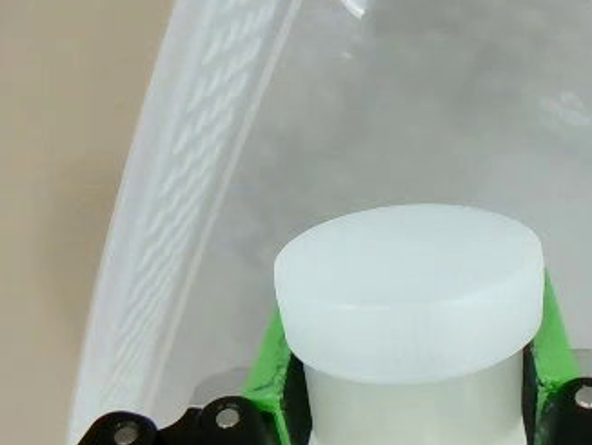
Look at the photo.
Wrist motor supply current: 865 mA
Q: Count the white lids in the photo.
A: There is one white lid.
Q: is the flask at <405, 291> further away than 70 millimeters from cam
True or false?
A: True
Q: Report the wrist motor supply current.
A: 865 mA
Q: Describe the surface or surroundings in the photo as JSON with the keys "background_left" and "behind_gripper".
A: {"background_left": "plain beige surface", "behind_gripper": "grey, slightly shiny area with a translucent whitish ridged edge"}
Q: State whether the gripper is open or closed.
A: The gripper is closed around a white-lidded container.
